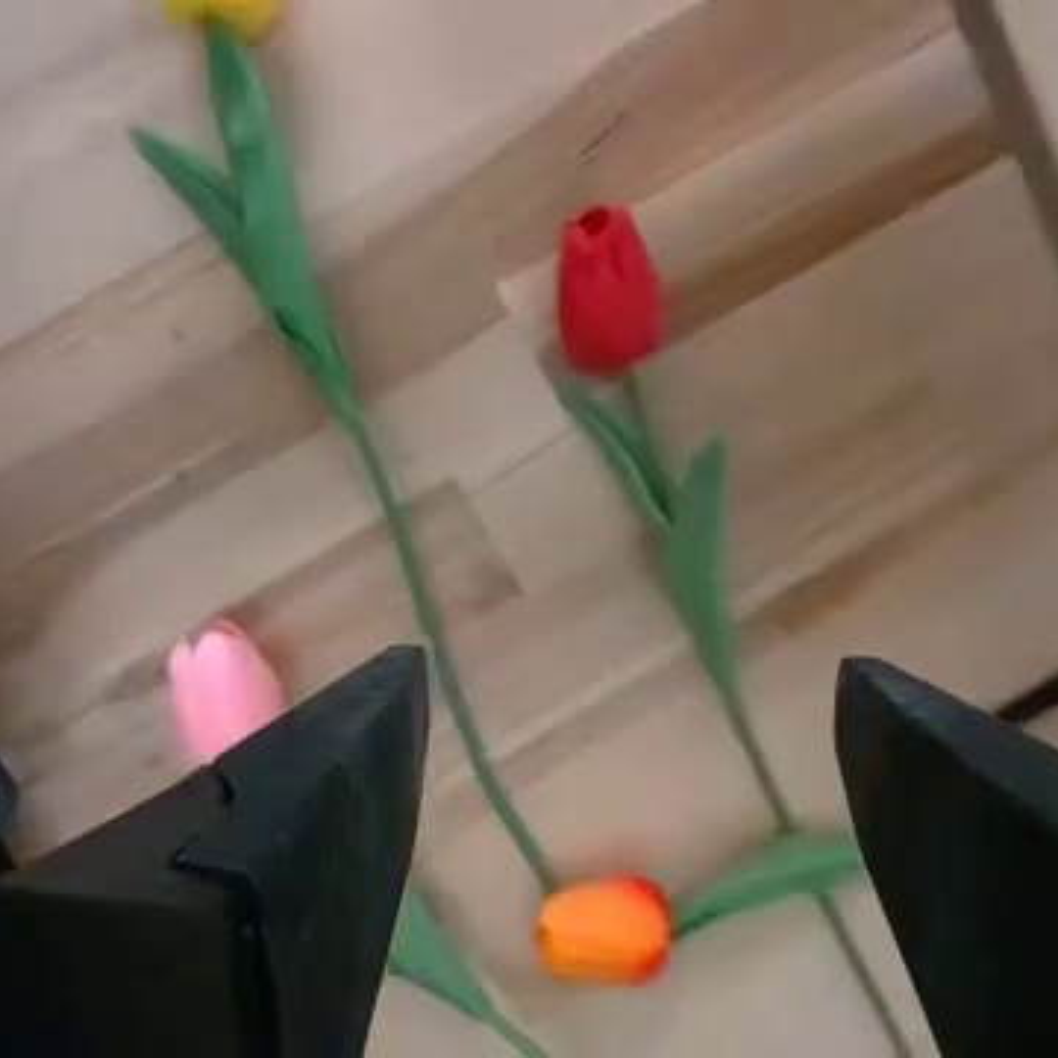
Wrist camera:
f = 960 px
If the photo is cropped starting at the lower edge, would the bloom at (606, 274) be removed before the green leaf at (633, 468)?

no

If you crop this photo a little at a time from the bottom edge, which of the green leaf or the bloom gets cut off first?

the green leaf

